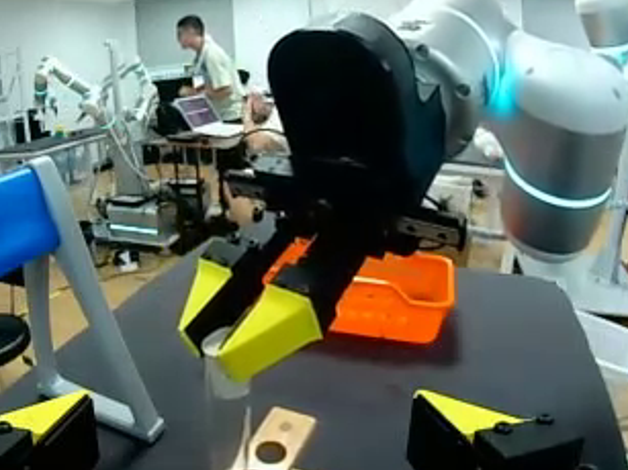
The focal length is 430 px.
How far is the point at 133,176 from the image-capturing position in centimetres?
280.4

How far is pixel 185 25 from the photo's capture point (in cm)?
275.8

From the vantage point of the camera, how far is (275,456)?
284 millimetres

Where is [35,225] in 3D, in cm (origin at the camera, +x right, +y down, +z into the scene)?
(-21.2, -0.8, 28.4)

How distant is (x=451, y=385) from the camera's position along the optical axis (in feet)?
1.503

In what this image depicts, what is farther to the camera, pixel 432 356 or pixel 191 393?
pixel 432 356

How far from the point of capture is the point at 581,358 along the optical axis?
486mm

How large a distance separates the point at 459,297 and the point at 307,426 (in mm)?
419

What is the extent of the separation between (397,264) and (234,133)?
2046 mm

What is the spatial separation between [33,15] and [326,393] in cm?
568.9

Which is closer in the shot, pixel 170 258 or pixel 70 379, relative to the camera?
pixel 70 379

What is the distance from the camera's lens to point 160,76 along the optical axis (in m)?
5.755

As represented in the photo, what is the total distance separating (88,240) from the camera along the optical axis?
2426 mm

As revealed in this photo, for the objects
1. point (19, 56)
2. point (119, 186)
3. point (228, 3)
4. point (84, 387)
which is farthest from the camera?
point (228, 3)

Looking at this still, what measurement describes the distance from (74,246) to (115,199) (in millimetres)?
2626

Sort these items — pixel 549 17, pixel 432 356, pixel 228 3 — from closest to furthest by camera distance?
1. pixel 432 356
2. pixel 549 17
3. pixel 228 3

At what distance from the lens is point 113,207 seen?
8.652 feet

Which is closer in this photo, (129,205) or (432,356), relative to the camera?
(432,356)

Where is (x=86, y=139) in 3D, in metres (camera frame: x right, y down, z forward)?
(-1.688, -0.732, 2.897)

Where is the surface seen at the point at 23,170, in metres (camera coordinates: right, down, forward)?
(-0.223, -0.052, 0.280)

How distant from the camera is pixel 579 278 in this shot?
83.96 inches

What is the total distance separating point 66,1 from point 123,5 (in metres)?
1.103

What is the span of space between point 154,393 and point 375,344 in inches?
10.82
